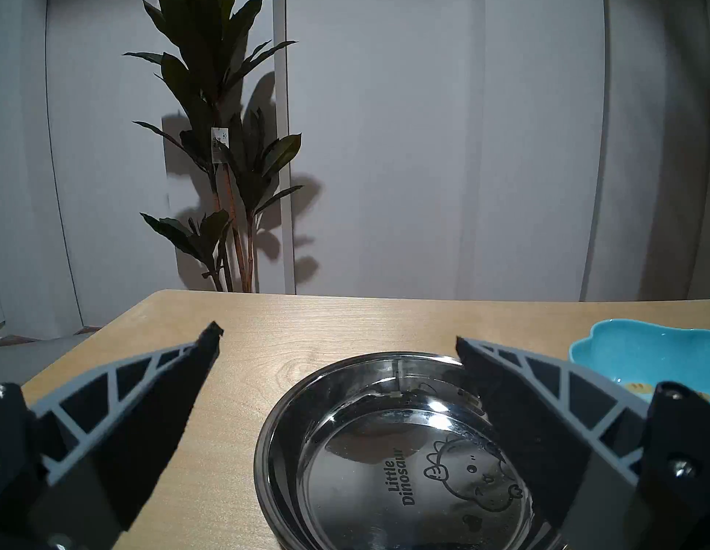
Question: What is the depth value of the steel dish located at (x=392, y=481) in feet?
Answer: about 0.8 feet

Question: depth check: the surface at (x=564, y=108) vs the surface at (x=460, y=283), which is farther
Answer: the surface at (x=460, y=283)

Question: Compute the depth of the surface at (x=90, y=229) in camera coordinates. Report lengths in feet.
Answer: about 5.6 feet

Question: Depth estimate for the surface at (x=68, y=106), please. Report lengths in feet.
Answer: about 4.9 feet

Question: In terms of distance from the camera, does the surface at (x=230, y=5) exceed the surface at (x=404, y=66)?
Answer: no

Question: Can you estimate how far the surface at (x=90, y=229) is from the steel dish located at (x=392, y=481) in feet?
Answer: about 6.9 feet

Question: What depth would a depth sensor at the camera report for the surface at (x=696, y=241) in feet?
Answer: about 5.2 feet

